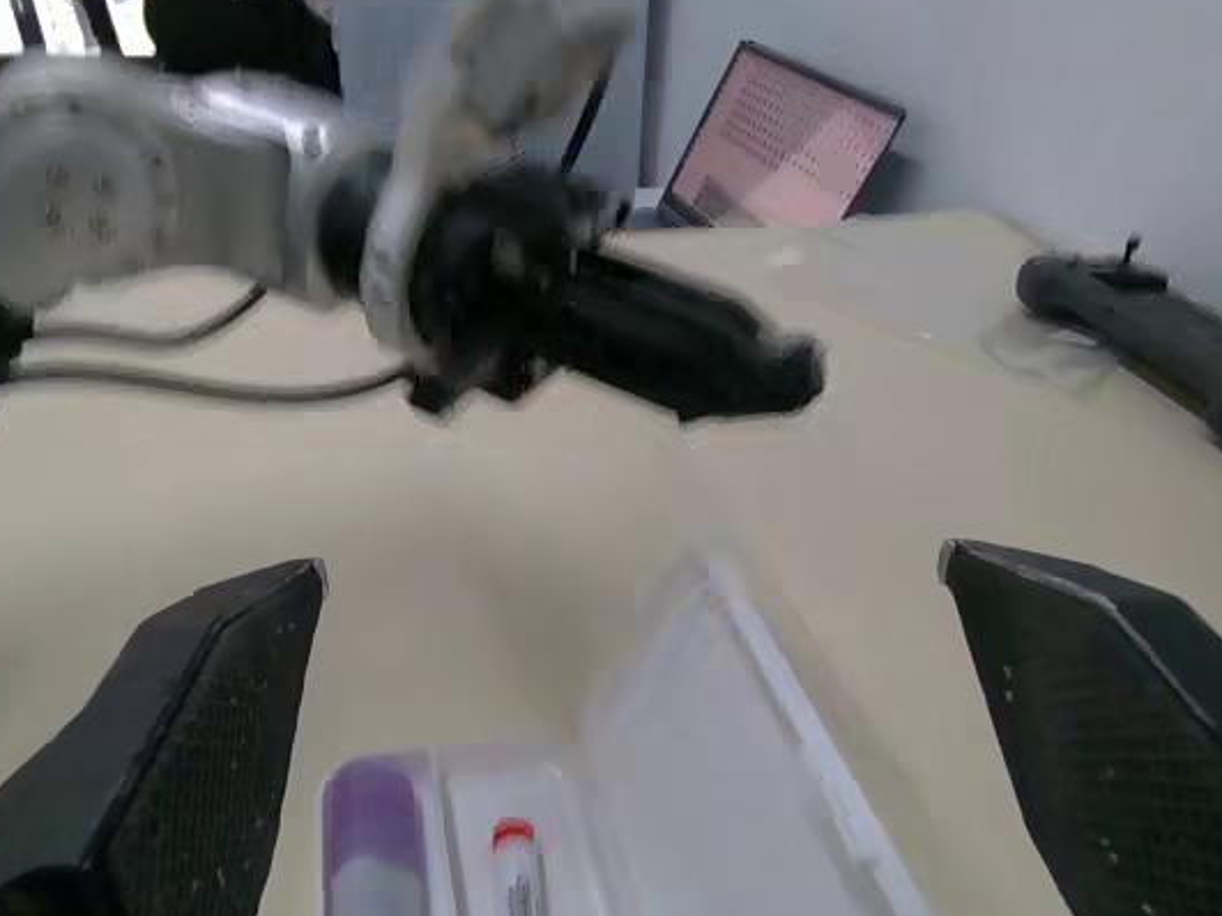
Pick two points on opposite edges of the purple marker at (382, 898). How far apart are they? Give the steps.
Real size ≈ 2.9 cm
Edge pixels: (326, 900), (425, 897)
Size in the image = sqrt((425 - 326)^2 + (900 - 897)^2) = 99 px
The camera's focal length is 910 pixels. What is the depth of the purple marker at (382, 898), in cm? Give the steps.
Distance = focal length * real size / size in the image = 910 * 2.9 / 99 = 26.7 cm
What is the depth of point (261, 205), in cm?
25.8
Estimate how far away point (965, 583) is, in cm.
10.0
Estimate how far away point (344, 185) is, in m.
0.253
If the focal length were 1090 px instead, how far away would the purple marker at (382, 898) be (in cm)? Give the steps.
Distance = focal length * real size / size in the image = 1090 * 2.9 / 99 = 31.9 cm
